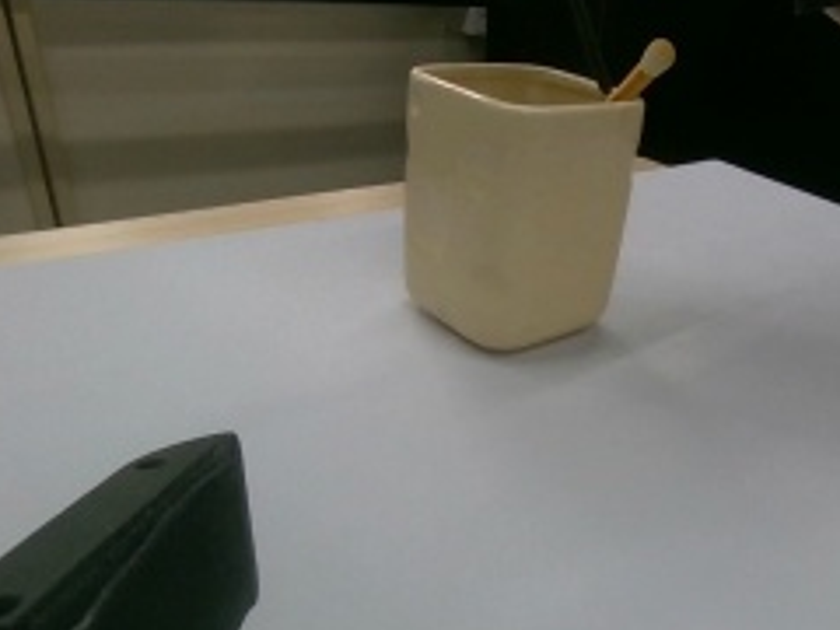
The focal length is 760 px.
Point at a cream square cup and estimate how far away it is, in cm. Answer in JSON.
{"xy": [523, 148], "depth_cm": 29.2}
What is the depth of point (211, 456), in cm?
8.2
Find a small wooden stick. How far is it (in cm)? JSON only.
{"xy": [656, 61], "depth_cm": 31.8}
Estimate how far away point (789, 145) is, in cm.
118.4
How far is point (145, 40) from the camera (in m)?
1.318
